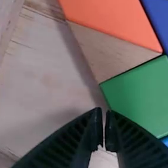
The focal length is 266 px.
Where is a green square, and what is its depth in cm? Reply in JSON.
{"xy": [147, 96], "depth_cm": 12.7}
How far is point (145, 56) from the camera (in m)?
0.128
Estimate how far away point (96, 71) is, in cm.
13.0
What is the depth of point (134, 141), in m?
0.103
